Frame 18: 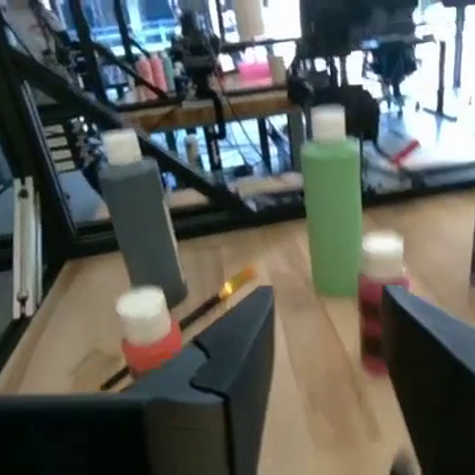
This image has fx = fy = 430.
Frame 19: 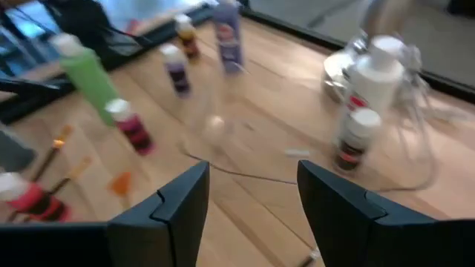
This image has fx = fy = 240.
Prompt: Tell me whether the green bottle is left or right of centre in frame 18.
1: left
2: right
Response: 2

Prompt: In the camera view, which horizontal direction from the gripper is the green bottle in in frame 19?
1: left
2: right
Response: 1

